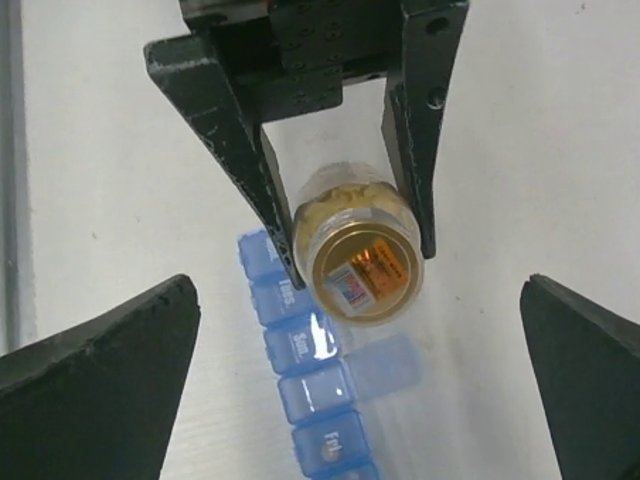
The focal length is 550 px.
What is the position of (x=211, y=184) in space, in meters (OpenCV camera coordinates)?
(-0.071, -0.037, 0.370)

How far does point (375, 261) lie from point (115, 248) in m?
0.234

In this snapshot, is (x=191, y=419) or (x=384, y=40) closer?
(x=384, y=40)

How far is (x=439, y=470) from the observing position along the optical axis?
0.313 m

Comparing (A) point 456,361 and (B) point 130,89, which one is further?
(B) point 130,89

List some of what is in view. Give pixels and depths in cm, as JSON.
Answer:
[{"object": "blue pill organizer", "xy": [315, 411], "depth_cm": 30.9}]

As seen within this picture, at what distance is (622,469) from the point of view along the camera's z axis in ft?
0.297

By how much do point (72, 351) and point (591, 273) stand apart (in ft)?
1.049

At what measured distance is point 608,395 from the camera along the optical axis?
3.76 inches

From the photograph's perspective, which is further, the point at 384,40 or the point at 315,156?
the point at 315,156

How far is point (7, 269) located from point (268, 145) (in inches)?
8.93

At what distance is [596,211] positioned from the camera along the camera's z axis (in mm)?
345

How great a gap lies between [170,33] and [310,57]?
9.63 inches

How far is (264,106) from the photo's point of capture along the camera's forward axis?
23.5 cm

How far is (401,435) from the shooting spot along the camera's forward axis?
32.0 centimetres

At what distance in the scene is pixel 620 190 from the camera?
348 millimetres

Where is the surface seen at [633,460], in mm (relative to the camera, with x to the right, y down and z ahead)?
(51, 36, 87)

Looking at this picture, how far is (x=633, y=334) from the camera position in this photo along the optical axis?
0.097 metres
